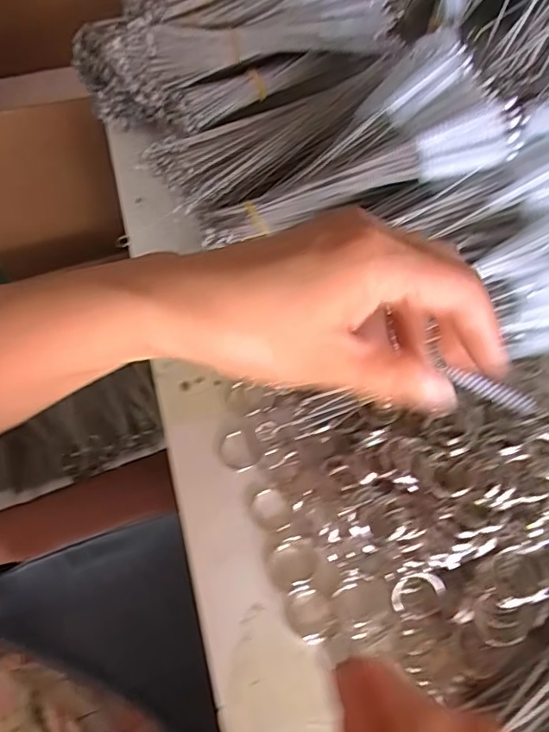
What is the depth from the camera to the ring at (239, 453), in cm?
33.2
